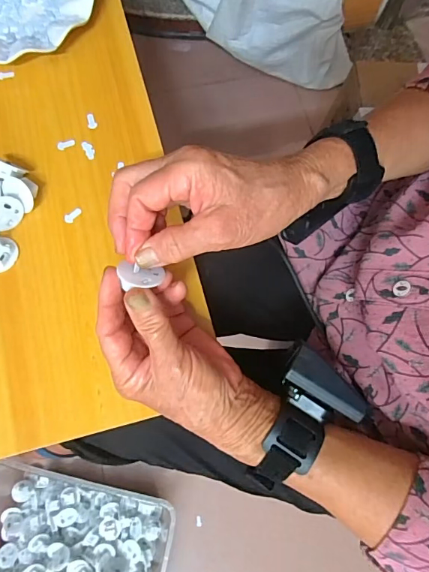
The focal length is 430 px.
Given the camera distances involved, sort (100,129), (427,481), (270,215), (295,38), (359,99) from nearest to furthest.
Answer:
1. (270,215)
2. (427,481)
3. (100,129)
4. (359,99)
5. (295,38)

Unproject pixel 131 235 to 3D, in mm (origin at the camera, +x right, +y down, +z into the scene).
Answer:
(-57, -34, 279)

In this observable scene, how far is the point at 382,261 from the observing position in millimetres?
339

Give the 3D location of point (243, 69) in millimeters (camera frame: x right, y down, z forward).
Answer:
(65, -535, 1039)

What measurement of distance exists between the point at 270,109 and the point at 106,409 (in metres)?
0.88

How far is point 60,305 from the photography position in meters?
0.36

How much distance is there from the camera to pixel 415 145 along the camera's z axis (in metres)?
0.33

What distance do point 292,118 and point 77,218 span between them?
2.563 ft

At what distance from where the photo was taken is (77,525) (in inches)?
27.22

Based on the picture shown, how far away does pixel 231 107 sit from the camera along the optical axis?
1021mm

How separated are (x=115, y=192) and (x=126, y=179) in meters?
0.01

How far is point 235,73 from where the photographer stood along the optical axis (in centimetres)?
104.0

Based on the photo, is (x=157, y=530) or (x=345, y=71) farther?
(x=345, y=71)

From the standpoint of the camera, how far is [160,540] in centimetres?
70.8

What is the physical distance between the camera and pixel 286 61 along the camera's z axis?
99.0 centimetres

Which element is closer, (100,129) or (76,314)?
(76,314)

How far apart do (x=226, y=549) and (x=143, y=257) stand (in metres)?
0.69

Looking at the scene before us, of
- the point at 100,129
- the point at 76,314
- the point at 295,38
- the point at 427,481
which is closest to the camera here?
the point at 427,481

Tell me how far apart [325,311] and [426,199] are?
4.94 inches

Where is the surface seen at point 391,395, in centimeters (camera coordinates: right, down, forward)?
(14.6, 9.0, 37.1)

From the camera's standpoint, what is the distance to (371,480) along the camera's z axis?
0.995ft

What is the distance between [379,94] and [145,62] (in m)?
0.63

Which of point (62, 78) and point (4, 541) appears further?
point (4, 541)
